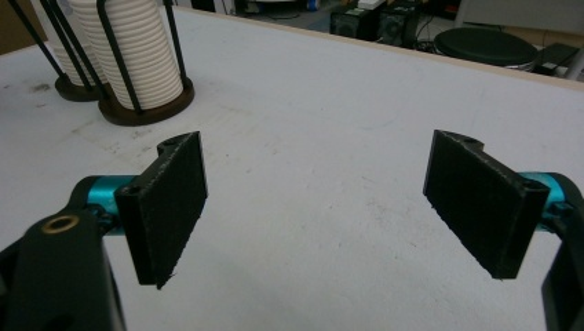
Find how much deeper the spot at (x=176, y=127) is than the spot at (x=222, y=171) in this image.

Approx. 5.3 centimetres.

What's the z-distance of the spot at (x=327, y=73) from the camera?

Approx. 39.9 centimetres.

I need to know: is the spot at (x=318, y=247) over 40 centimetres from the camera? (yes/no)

No.

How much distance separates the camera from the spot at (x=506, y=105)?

Approx. 32.7 centimetres.

